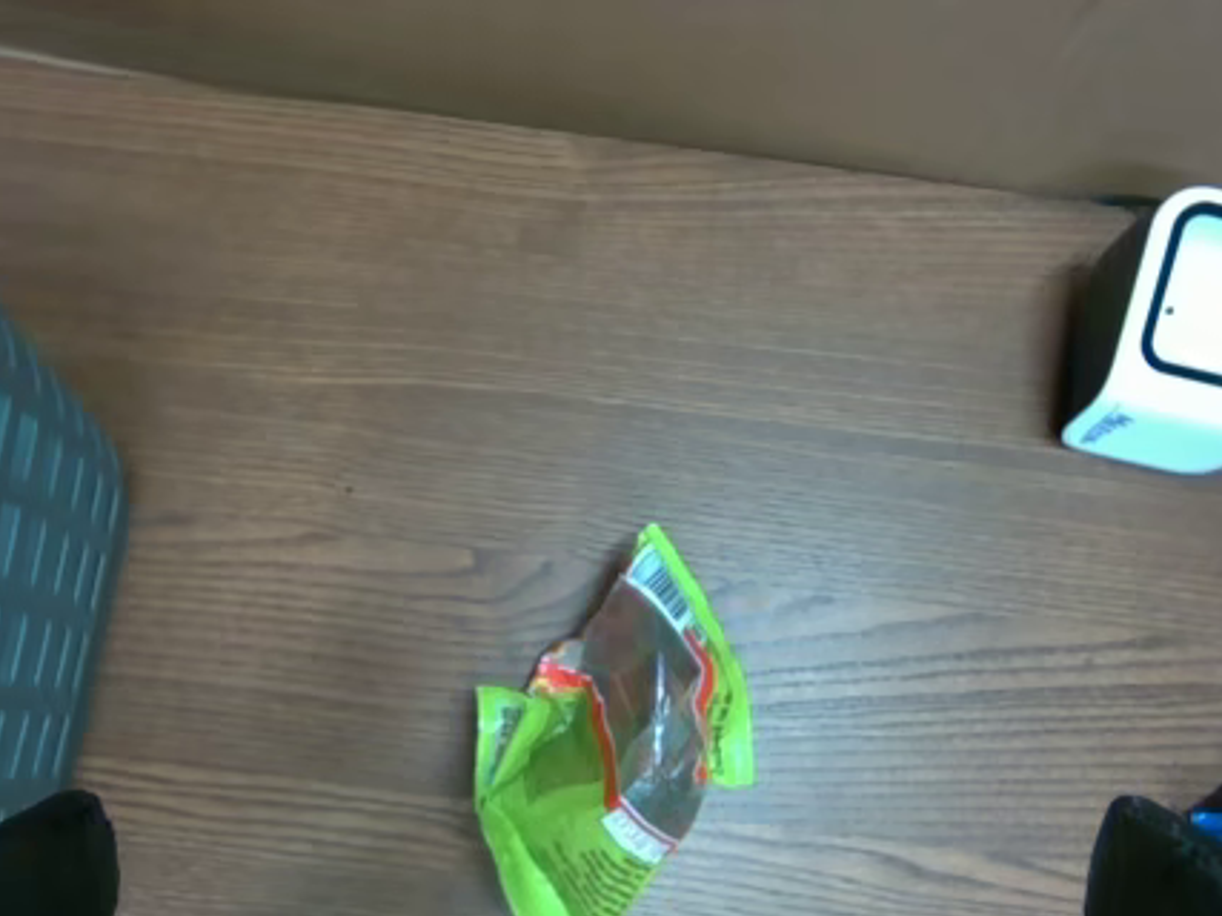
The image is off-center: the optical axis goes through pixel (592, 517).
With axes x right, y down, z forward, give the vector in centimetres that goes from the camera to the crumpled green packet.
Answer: (1.0, 9.5, 40.5)
